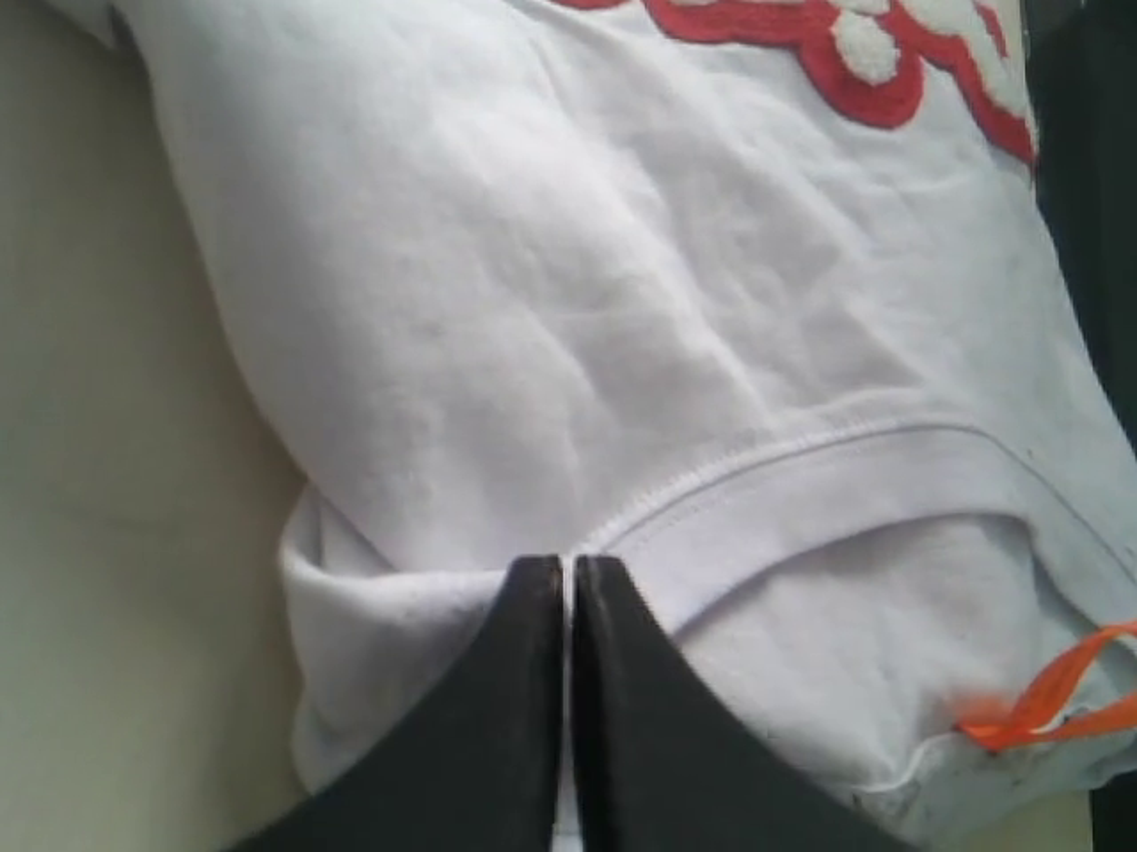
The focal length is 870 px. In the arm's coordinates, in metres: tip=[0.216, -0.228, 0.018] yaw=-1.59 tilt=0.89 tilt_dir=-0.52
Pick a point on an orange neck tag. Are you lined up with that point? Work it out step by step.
Orange neck tag: at (1027, 723)
Where the gripper would land if lowered vertically: (522, 632)
Gap right in the picture: about 0.084 m
Gap up in the picture: about -0.011 m
Picture right, in the arm's axes = (cos(yaw), sin(yaw)) = (cos(-1.59), sin(-1.59)) = (-0.019, -1.000)
Picture up, in the arm's axes = (-sin(yaw), cos(yaw)) = (1.000, -0.019)
Move = gap right * picture right + gap up * picture up = 0.084 * (-0.019, -1.000) + (-0.011) * (1.000, -0.019) = (-0.013, -0.084) m
Target = tip + move = (0.216, -0.228) + (-0.013, -0.084) = (0.203, -0.312) m
Distance to move = sqrt((-0.013)^2 + (-0.084)^2) = 0.085 m
Lined up (within 0.02 m)? 0.085 >= 0.02, so no
